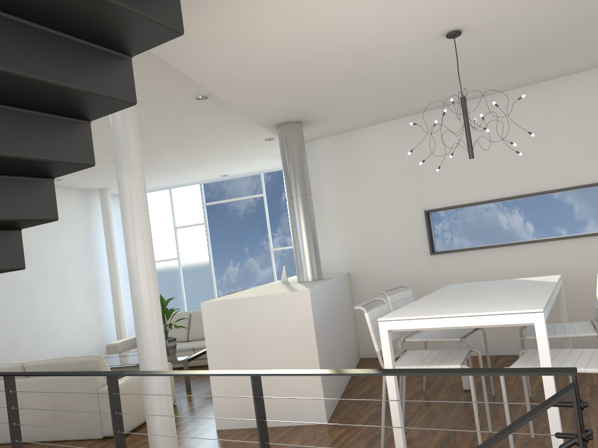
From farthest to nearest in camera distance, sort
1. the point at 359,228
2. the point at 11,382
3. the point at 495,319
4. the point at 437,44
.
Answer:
the point at 359,228 > the point at 437,44 > the point at 11,382 > the point at 495,319

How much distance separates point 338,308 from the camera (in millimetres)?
4207

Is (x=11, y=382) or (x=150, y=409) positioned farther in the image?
(x=150, y=409)

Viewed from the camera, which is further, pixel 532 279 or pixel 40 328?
pixel 40 328

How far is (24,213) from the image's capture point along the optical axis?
1904 millimetres

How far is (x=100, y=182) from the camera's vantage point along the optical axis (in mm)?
6967

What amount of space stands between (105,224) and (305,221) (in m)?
4.19

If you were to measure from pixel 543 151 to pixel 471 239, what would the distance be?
36.7 inches

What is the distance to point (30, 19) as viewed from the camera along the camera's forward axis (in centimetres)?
146

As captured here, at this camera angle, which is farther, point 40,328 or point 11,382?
point 40,328

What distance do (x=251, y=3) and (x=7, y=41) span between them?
3.84ft

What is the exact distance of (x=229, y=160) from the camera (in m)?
6.64

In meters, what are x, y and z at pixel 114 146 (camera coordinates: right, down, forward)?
(-1.00, -0.50, 2.81)

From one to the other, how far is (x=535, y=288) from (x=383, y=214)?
2232 millimetres

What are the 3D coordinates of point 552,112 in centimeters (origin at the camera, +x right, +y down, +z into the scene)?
(203, -100, 415)

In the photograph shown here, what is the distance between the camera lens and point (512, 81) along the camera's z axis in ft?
13.3

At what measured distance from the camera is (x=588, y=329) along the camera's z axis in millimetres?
2886

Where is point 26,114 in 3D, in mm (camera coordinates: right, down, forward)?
(-891, -403, 1694)

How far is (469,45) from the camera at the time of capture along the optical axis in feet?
10.3

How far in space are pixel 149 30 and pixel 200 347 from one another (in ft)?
13.1

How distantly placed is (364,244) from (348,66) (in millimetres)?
2119

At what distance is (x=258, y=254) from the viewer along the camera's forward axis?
8010 millimetres

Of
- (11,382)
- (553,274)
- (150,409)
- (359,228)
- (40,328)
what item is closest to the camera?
(11,382)
